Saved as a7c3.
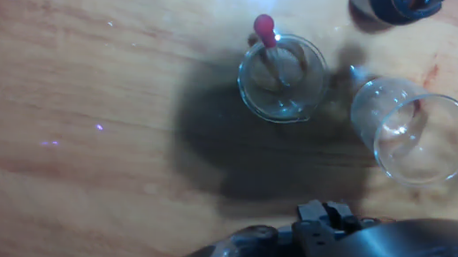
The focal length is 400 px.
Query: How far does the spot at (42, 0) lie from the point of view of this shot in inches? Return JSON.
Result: {"estimate_in": 15.5}
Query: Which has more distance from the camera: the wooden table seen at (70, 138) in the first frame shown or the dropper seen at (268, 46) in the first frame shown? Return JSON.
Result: {"estimate": "wooden table"}
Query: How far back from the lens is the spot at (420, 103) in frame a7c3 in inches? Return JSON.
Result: {"estimate_in": 15.9}
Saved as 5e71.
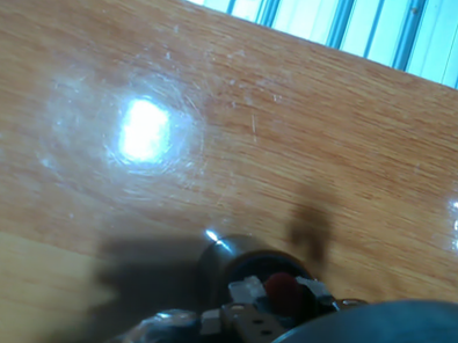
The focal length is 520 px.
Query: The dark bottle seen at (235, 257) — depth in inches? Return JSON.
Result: {"estimate_in": 9.4}
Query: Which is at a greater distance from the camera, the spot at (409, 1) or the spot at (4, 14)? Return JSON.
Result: {"estimate": "spot at (409, 1)"}
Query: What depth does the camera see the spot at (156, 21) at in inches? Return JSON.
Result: {"estimate_in": 12.4}
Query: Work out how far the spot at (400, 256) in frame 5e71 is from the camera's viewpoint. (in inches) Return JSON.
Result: {"estimate_in": 13.4}
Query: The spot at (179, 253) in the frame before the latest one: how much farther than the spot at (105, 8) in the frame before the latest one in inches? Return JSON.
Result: {"estimate_in": 2.5}
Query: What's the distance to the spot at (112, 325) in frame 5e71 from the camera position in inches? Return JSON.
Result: {"estimate_in": 12.1}
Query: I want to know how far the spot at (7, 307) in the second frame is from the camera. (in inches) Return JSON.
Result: {"estimate_in": 11.6}
